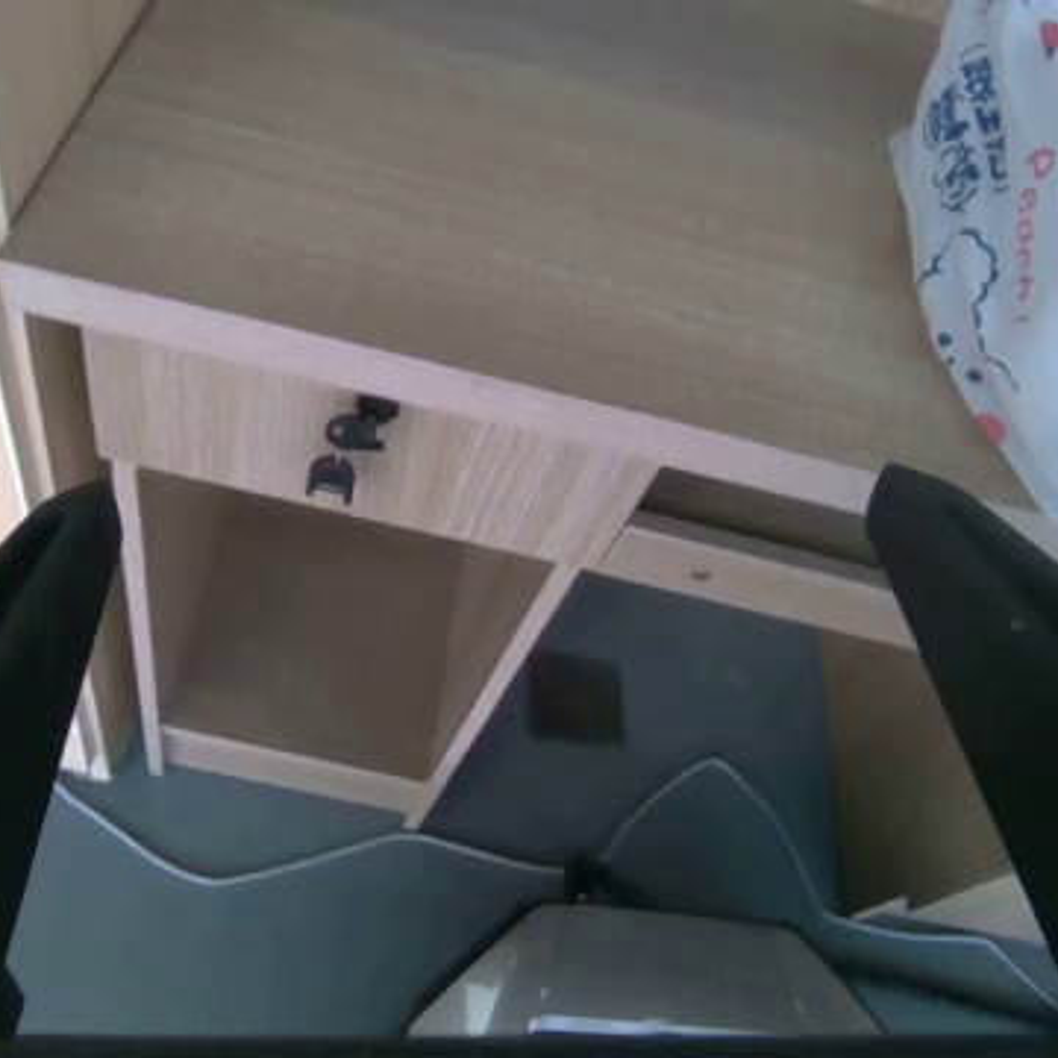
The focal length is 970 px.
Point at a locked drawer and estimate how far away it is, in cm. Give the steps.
Pixel: (213, 421)
Edge pixels: (93, 392), (623, 517)
Span in the image = √((623 − 93)² + (517 − 392)²) = 545 px
Actual span ≈ 25.5 cm
Depth = focal length × actual span / span in the image = 970 × 25.5 / 545 = 45.4 cm
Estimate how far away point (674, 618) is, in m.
1.122
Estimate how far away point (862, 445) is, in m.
0.414
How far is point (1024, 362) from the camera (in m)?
0.386
